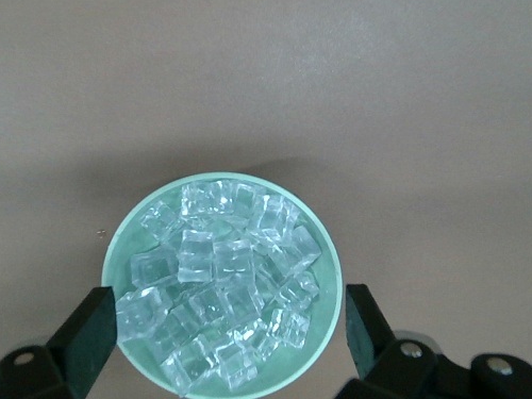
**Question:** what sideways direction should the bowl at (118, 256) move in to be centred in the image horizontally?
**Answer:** right

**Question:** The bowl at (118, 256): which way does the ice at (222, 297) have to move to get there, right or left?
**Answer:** left

